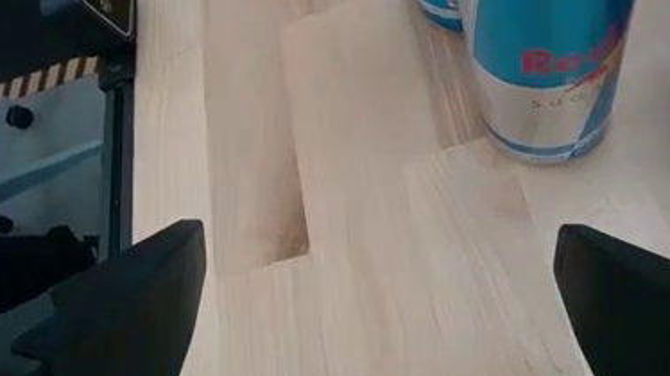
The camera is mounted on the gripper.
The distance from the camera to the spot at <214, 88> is 0.310 m.
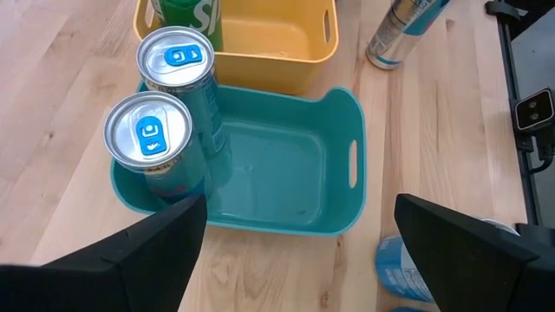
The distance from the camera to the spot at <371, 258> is 0.299 m.
